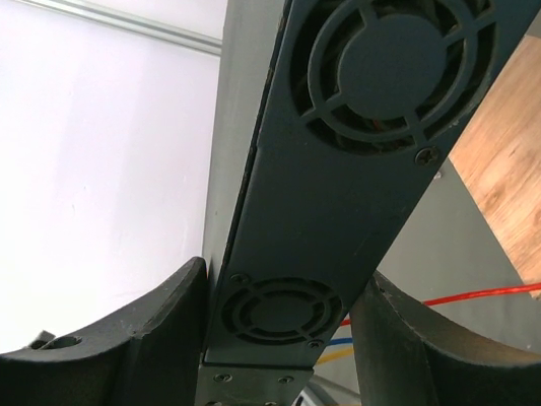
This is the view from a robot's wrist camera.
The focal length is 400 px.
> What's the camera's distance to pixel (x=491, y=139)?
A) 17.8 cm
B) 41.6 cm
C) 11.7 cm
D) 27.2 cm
B) 41.6 cm
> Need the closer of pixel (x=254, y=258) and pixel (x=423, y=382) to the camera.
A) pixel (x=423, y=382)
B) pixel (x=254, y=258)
A) pixel (x=423, y=382)
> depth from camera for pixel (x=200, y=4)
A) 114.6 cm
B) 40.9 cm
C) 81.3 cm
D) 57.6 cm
C) 81.3 cm
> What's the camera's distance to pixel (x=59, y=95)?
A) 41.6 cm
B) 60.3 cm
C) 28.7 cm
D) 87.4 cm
D) 87.4 cm
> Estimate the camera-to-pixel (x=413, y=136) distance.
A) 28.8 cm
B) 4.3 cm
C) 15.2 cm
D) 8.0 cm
D) 8.0 cm
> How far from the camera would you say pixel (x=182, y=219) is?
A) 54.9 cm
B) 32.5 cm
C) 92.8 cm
C) 92.8 cm
